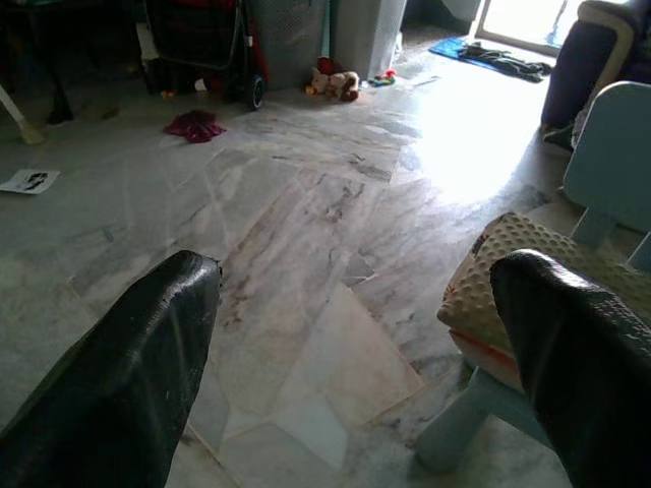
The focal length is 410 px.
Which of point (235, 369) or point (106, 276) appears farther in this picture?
point (106, 276)

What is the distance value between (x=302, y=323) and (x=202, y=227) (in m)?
0.457

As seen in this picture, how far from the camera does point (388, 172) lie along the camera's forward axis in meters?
1.534

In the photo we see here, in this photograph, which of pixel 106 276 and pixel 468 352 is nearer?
pixel 468 352

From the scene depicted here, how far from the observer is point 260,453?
806 mm

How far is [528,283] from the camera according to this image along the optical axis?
86 millimetres

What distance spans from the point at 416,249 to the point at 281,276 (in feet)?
1.355

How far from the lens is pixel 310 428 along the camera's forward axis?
2.772 ft

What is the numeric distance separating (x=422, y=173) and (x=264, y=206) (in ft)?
2.001

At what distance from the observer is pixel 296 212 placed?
1.326 meters

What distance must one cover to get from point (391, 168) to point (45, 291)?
1.147 metres

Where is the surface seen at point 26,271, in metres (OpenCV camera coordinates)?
(-0.778, 0.080, 1.076)

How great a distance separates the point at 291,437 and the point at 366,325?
0.319 metres

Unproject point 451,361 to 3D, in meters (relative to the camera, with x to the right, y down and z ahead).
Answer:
(0.292, 0.283, 0.974)

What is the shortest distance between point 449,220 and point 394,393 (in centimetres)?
65.3

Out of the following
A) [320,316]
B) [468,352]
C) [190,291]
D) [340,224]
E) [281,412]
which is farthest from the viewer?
[340,224]

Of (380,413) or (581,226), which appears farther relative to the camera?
(380,413)

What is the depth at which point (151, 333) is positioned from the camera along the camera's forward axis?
6.6 cm

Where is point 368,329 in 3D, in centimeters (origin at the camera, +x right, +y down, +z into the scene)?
(10.4, 21.9, 102.2)

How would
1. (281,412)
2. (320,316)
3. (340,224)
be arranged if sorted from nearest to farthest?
(281,412) < (320,316) < (340,224)

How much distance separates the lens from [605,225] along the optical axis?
26.26 inches

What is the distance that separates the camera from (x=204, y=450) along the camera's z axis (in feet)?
2.636

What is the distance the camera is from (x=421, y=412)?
883 millimetres
